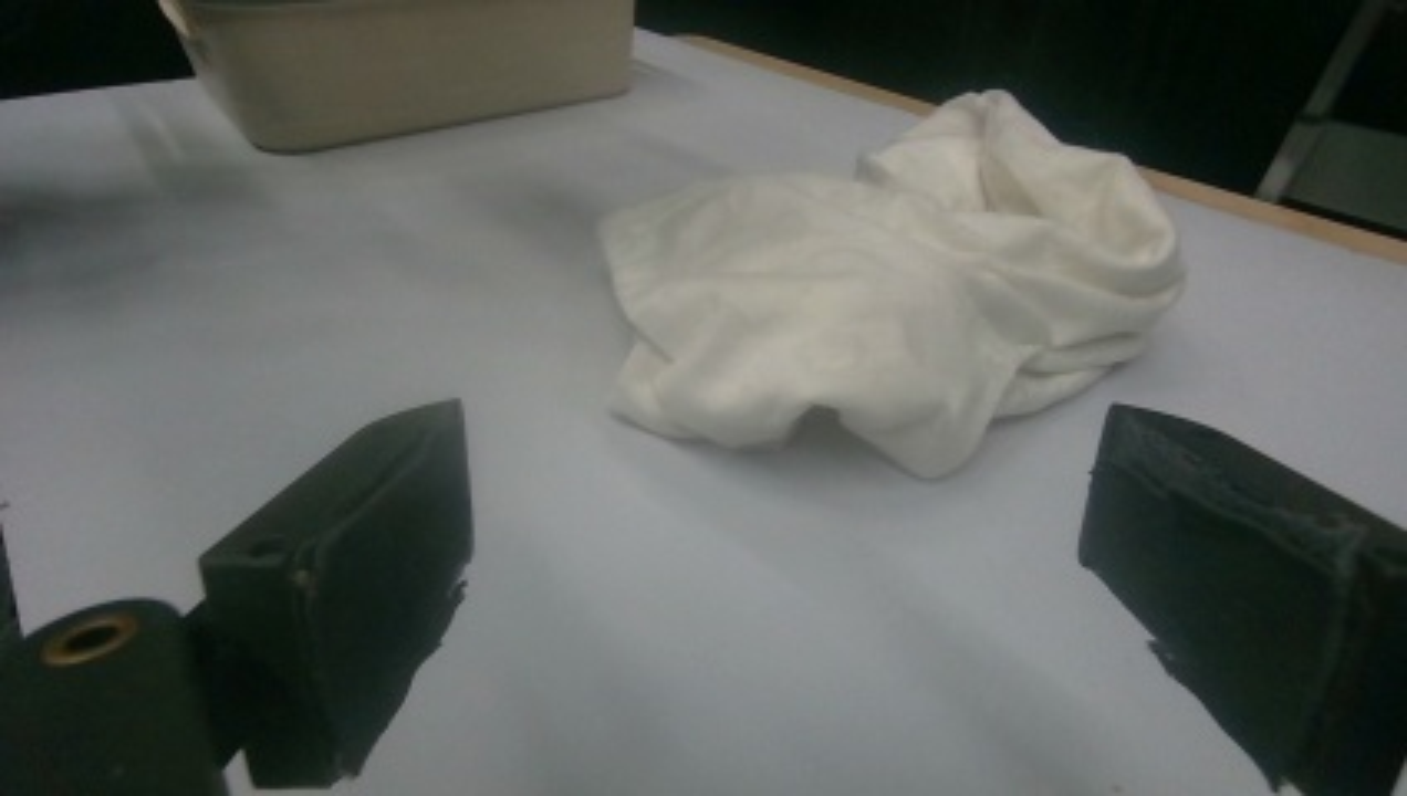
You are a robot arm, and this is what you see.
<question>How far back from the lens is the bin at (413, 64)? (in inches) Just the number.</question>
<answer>15.6</answer>
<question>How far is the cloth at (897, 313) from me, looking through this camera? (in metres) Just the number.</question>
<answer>0.195</answer>
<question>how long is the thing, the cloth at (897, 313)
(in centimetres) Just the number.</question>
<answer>19.3</answer>
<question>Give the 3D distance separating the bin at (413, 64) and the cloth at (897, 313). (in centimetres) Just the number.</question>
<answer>33.5</answer>
